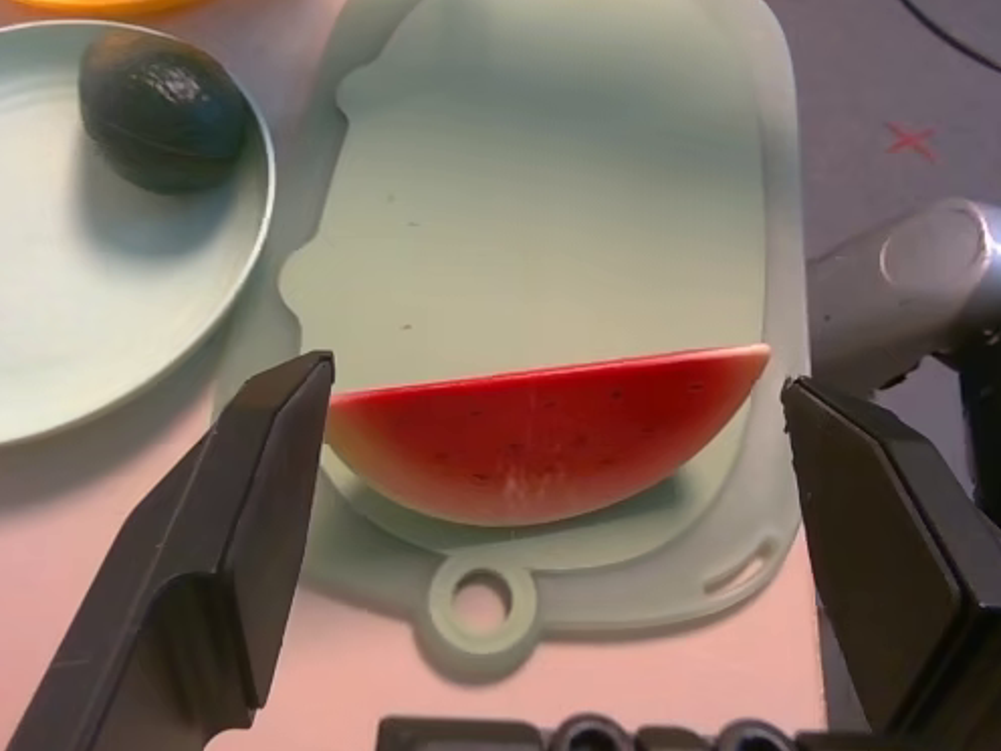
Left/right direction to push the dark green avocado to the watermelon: right.
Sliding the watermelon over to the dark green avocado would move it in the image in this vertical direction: up.
